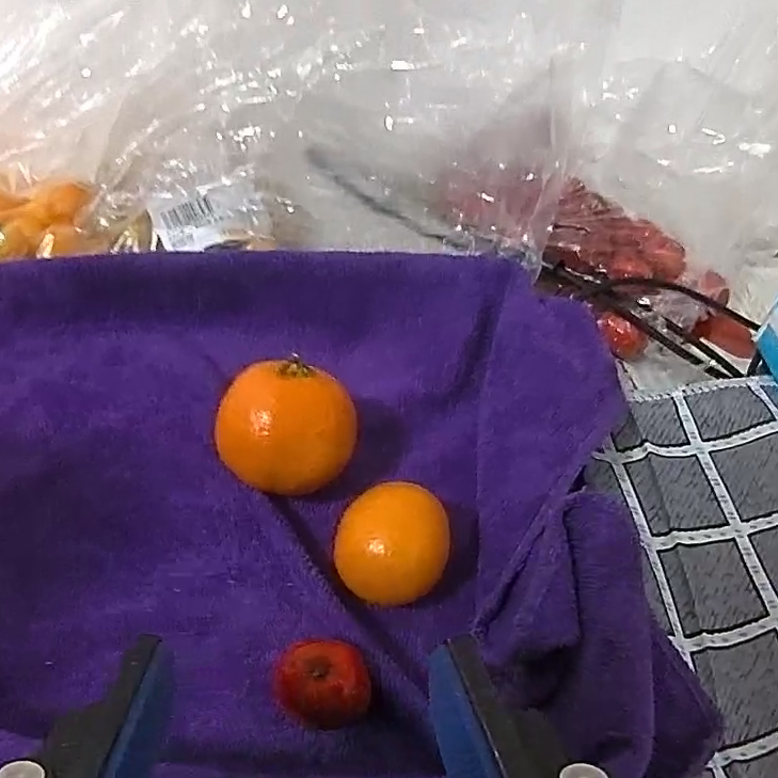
### Between the small red fruit and the purple towel, which is at greater depth?
purple towel

### Give your best guess for how wide the small red fruit is. I need it in centimeters. Just the number.
2.5

### I'd like to know the distance between the purple towel located at (120, 443) and the small red fruit located at (322, 681). I need it in centimeters. Just the number.
12.0

